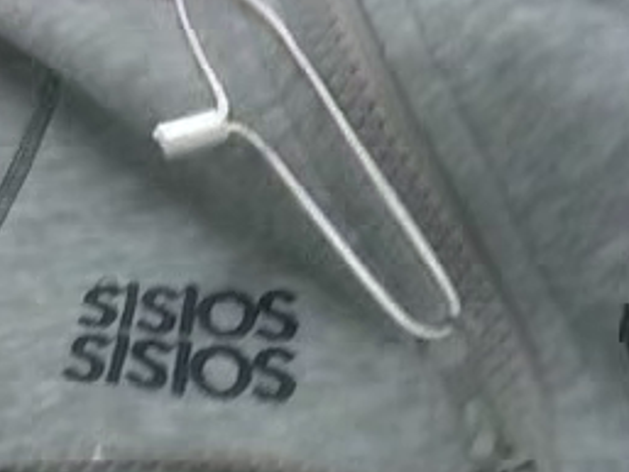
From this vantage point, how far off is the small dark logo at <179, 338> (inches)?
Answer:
5.9 in.
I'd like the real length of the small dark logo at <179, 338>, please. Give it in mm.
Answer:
34 mm.
